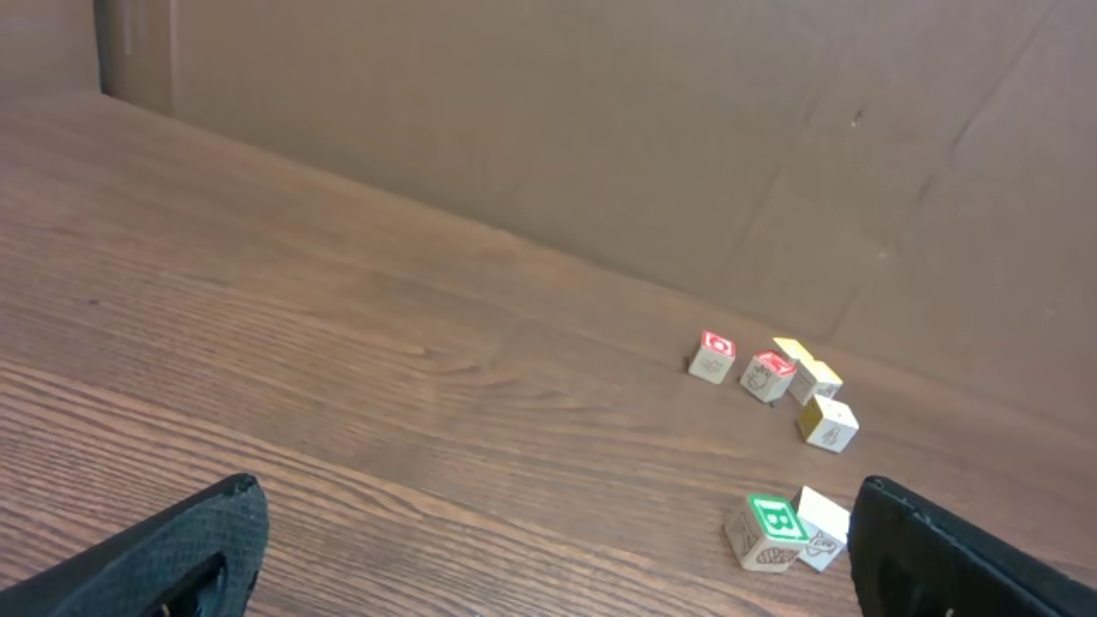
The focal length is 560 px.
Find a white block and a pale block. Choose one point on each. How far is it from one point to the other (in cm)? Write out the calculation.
White block: pixel (713, 357), depth ≈ 47.2 cm
Pale block: pixel (767, 377), depth ≈ 47.5 cm
Offset across the image ≈ 5.0 cm
Depth offset = 47.5 - 47.2 = 0.3 cm
Total distance = √(offset across the image² + depth offset²) = √(5.0² + 0.3²) = 5.0 cm
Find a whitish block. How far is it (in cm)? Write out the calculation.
Pixel: (767, 533)
Edges: (746, 499), (784, 567)
Apparent size = √((784 - 746)² + (567 - 499)²) = 78 px
Physical size ≈ 4.3 cm
Depth = focal length × physical size / apparent size = 560 × 4.3 / 78 = 30.9 cm
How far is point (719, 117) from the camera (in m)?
0.547
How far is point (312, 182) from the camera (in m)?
0.577
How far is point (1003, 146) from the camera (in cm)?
52.7
